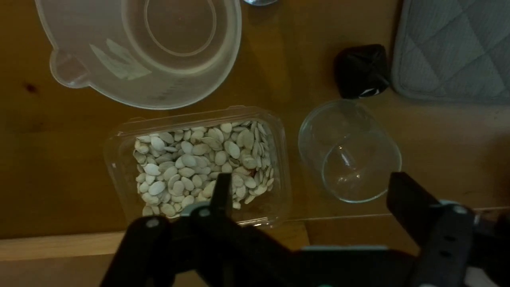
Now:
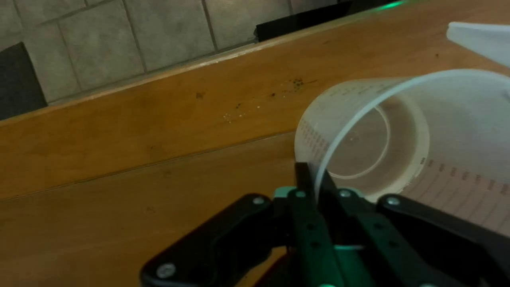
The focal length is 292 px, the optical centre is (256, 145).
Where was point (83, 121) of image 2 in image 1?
out of view
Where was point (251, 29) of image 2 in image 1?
out of view
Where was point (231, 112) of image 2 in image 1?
out of view
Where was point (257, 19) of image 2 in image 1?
out of view
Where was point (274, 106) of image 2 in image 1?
out of view
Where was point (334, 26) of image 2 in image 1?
out of view
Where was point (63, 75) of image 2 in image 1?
out of view
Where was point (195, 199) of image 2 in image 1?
out of view
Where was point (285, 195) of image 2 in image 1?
on the gripper
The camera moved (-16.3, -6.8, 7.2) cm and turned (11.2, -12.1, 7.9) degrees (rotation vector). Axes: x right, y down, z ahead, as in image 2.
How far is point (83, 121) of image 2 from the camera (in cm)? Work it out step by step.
Same point in image 1: out of view, so can't triangulate
Estimated depth ≈ 30.9 cm
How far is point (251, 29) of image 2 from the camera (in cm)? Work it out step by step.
Same point in image 1: out of view, so can't triangulate
Estimated depth ≈ 107.8 cm
